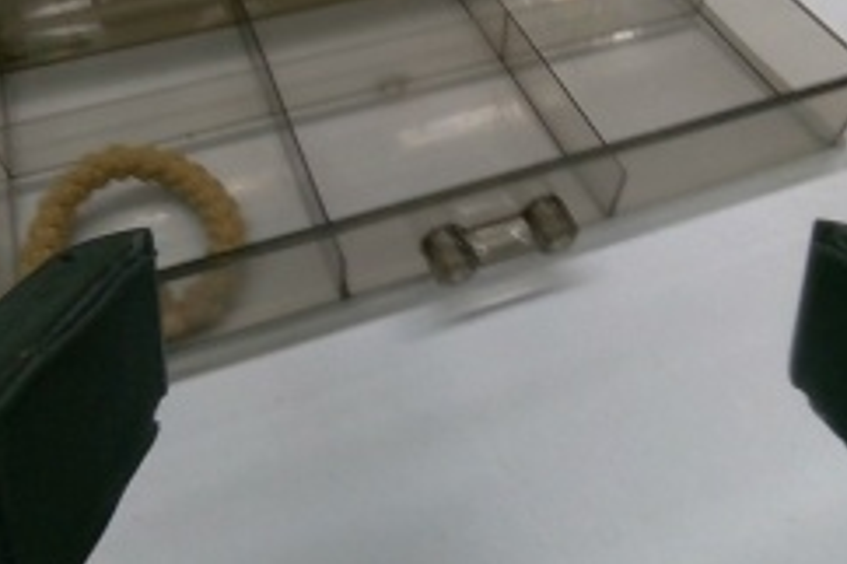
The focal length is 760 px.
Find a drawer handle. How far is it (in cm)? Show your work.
Location: (456, 246)
Opposite edges: (429, 260), (573, 214)
Span in the image = sqrt((573 - 429)^2 + (260 - 214)^2) = 151 px
Physical span: about 3.5 cm
Distance = focal length * physical span / span in the image = 760 * 3.5 / 151 = 17.6 cm
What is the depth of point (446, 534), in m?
0.15
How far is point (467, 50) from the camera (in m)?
0.24
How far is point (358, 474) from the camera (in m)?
0.15
